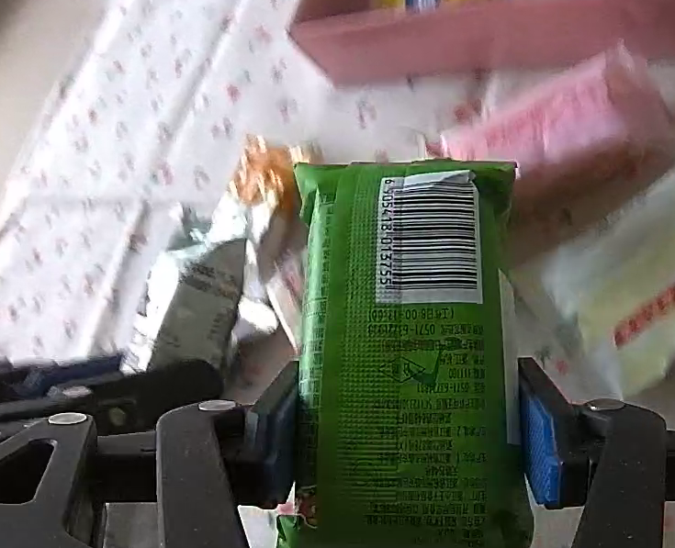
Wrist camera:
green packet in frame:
Yes.
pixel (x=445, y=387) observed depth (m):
0.11
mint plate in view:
No.
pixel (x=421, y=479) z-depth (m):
0.11
